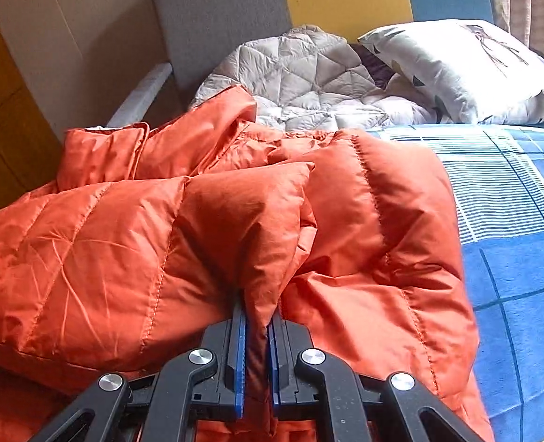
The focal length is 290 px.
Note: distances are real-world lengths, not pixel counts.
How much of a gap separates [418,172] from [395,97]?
0.439 metres

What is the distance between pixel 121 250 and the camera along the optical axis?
4.58 inches

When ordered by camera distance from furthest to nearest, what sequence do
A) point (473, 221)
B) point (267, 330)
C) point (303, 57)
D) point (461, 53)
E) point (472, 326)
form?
1. point (303, 57)
2. point (461, 53)
3. point (473, 221)
4. point (472, 326)
5. point (267, 330)

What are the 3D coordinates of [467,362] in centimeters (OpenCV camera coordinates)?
(9.7, 6.7, 10.5)

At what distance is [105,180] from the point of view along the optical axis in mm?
246

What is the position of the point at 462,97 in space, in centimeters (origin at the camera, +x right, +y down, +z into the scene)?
(34.8, -22.5, 40.7)

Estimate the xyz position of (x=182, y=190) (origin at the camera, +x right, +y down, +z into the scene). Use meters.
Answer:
(-0.045, -0.016, 0.140)

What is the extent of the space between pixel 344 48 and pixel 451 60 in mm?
279

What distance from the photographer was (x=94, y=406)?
4.9cm

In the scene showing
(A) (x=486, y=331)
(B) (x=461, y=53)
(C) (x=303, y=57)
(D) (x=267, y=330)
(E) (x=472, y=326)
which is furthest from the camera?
(C) (x=303, y=57)

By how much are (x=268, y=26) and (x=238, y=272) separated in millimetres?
810

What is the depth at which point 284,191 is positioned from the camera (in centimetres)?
12.5

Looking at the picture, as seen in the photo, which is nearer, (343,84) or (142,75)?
(343,84)

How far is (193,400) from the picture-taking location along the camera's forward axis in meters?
0.060

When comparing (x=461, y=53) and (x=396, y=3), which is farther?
(x=396, y=3)

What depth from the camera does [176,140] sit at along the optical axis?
0.813 ft

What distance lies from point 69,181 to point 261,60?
0.505 meters

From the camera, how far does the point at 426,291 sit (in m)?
0.129

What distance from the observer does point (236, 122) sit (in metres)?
0.267

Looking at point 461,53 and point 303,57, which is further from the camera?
point 303,57

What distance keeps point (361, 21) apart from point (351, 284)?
32.77 inches

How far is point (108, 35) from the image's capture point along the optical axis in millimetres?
909

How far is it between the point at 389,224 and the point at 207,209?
0.099 m
